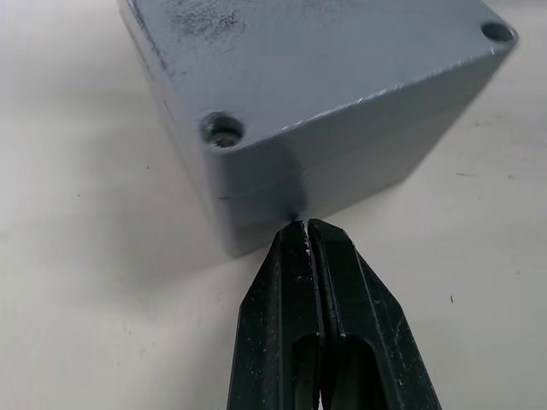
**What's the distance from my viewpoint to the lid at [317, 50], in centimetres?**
The camera is 7.0 cm from the lid at [317, 50].

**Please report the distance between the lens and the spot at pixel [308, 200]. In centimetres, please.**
Estimated at 9.1 cm.

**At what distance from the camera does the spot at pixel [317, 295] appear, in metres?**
It's roughly 0.064 m from the lens.

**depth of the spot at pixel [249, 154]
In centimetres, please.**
Somewhere near 6.1 cm.

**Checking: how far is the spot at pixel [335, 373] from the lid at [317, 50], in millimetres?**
Around 63 mm, point to point.

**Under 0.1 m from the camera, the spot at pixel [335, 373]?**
Yes

